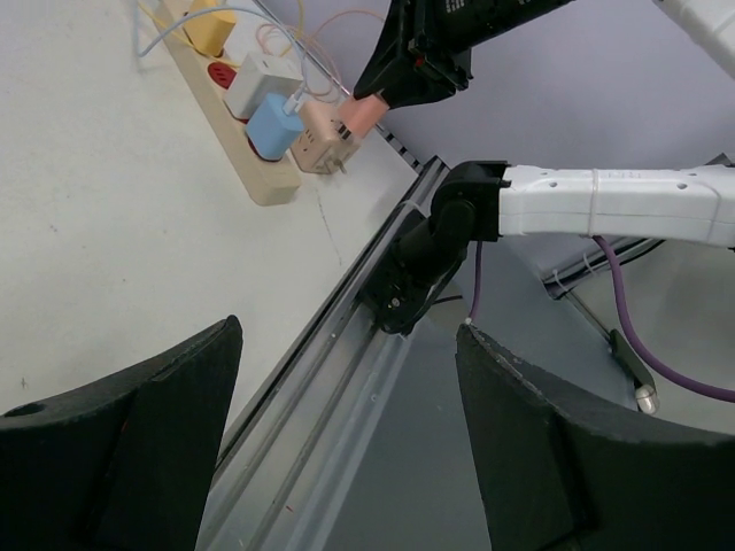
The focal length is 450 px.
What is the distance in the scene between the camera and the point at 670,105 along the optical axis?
0.598 metres

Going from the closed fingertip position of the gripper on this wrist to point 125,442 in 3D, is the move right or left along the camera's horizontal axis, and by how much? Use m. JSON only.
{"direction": "left", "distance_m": 0.036}

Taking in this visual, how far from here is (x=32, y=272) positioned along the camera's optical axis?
0.283 meters

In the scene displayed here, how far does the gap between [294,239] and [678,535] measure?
1.368 feet

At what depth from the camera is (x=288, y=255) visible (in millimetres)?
432

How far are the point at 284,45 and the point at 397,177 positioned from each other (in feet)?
0.802

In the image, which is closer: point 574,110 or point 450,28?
point 450,28

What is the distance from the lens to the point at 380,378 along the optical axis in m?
0.424

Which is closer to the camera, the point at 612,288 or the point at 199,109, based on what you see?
the point at 199,109

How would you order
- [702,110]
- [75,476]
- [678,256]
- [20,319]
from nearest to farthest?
[75,476] < [20,319] < [702,110] < [678,256]

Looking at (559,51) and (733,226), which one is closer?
(733,226)

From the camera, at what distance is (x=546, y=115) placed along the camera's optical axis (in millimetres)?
659

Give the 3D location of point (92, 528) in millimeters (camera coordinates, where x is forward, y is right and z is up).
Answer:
(72, -44, -40)

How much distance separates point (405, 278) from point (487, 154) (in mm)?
334

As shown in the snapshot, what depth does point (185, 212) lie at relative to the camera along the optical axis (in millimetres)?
380

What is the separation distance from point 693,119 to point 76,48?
28.56 inches

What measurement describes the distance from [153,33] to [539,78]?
50.0 cm

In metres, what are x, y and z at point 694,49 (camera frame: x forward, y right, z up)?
(0.558, 0.412, 0.287)

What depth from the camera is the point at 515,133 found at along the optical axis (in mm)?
688

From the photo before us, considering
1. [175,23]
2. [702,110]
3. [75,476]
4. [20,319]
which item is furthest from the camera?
[702,110]

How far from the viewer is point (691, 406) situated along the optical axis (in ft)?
3.056

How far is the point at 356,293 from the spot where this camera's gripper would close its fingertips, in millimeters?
313

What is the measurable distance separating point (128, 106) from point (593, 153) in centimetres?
61.3

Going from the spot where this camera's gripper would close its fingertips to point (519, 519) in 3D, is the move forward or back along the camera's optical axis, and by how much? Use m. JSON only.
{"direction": "back", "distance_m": 0.061}

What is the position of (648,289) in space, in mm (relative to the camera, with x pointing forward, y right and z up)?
(826, 524, -21)

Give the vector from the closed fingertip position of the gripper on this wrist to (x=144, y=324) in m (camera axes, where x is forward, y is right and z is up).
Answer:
(0.162, -0.148, -0.014)

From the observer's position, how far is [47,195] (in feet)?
1.024
